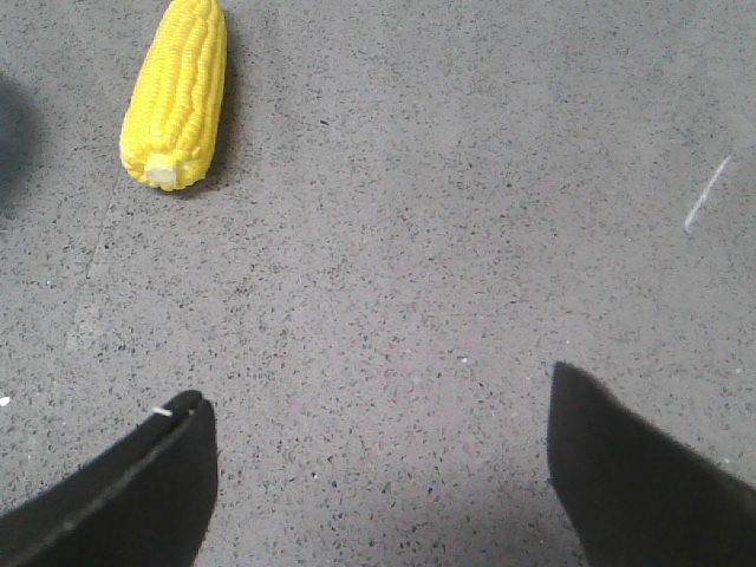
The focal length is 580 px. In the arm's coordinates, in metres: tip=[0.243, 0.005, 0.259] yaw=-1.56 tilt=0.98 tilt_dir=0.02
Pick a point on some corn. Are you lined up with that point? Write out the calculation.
Corn: at (177, 89)
Where the gripper would land if lowered vertically: (399, 564)
Error right in the picture ≈ -0.115 m
Error up in the picture ≈ 0.237 m
Picture right, in the arm's axes = (cos(yaw), sin(yaw)) = (cos(-1.56), sin(-1.56)) = (0.011, -1.000)
Picture up, in the arm's axes = (-sin(yaw), cos(yaw)) = (1.000, 0.011)
Move = error right * picture right + error up * picture up = -0.115 * (0.011, -1.000) + 0.237 * (1.000, 0.011) = (0.236, 0.118) m
New position = tip + move = (0.243, 0.005) + (0.236, 0.118) = (0.479, 0.123) m
Length of the move = sqrt(0.236^2 + 0.118^2) = 0.264 m
Lined up (within 0.02 m)? 0.264 >= 0.02, so no
